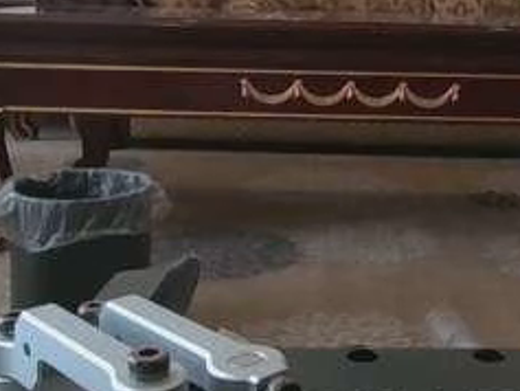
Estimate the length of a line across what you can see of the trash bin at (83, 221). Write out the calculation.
Actual span ≈ 24.0 cm
Opposite edges: (10, 260), (156, 184)
Span in the image = √((156 - 10)² + (260 - 184)²) = 165 px
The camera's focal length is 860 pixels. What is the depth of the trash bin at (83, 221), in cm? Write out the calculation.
Depth = focal length · actual span / span in the image = 860 · 24.0 / 165 = 125.1 cm
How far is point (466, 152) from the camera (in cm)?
299.6
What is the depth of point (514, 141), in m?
2.982
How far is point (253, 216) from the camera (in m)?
2.167
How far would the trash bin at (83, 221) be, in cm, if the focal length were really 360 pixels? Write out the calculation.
Depth = focal length · actual span / span in the image = 360 · 24.0 / 165 = 52.4 cm
